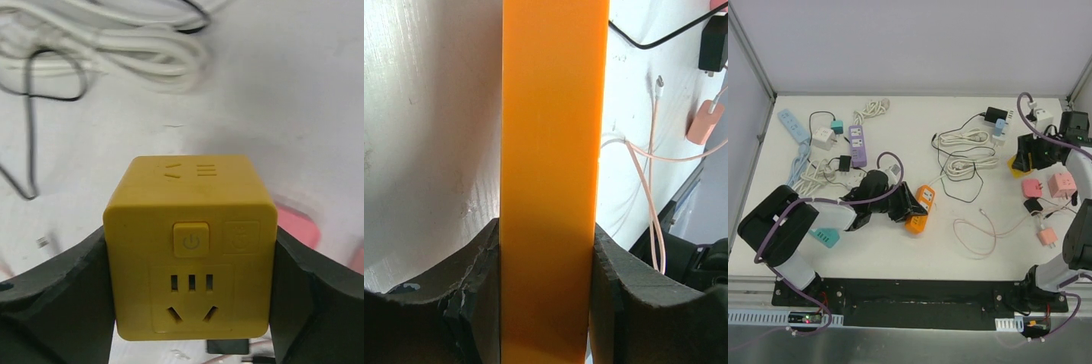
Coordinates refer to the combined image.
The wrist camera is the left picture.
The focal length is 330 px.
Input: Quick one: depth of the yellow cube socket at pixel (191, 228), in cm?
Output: Roughly 10.5 centimetres
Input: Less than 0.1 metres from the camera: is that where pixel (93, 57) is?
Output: No
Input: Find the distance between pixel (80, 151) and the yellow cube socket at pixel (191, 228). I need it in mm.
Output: Roughly 185 millimetres
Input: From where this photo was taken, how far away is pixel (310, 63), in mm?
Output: Roughly 228 millimetres
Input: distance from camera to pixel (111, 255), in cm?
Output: Roughly 11.2 centimetres
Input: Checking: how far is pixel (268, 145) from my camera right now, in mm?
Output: Roughly 242 millimetres
